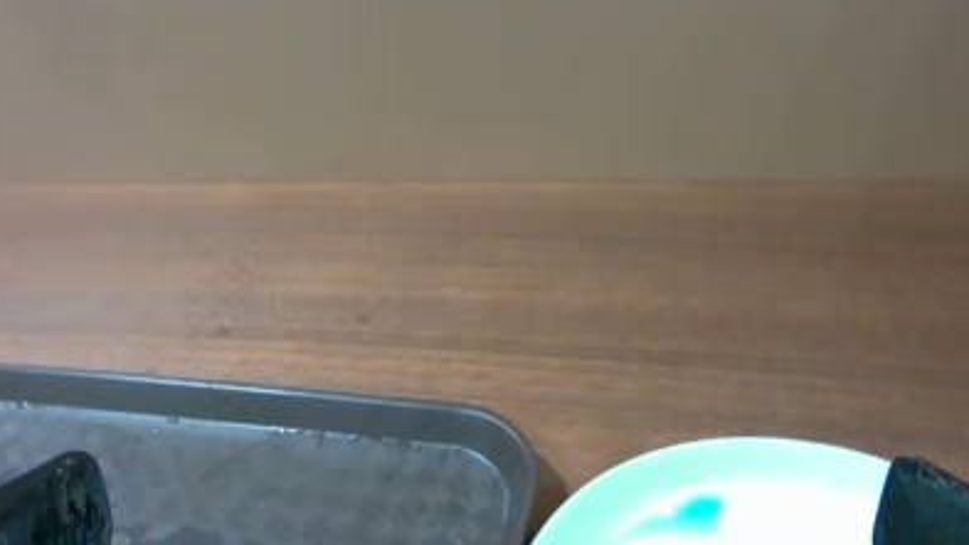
**Is the dark grey tray seen at 321,509 right of the gripper or left of it?**
left

**The dark grey tray seen at 321,509: still ahead of the fingertips after they advance 42 cm in the direction they face? Reply YES or NO.**
NO

**To center the gripper's aim on the dark grey tray seen at 321,509, which vertical direction in the camera picture?**
down

